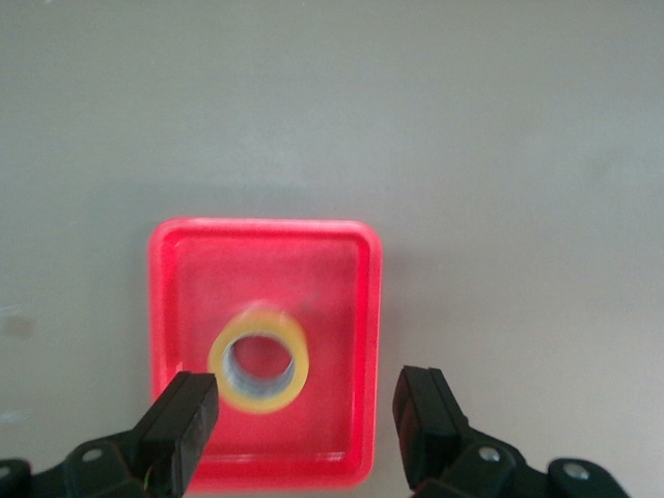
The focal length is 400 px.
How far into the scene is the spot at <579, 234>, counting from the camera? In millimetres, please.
The camera is 513 millimetres from the spot at <579, 234>.

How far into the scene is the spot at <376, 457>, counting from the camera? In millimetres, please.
The camera is 529 millimetres from the spot at <376, 457>.

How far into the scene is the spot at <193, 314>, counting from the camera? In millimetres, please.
The camera is 489 millimetres from the spot at <193, 314>.

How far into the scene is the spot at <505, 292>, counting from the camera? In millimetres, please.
The camera is 515 millimetres from the spot at <505, 292>.

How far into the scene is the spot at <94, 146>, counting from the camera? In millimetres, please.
The camera is 458 millimetres from the spot at <94, 146>.

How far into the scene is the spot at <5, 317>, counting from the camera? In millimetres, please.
The camera is 472 millimetres from the spot at <5, 317>.

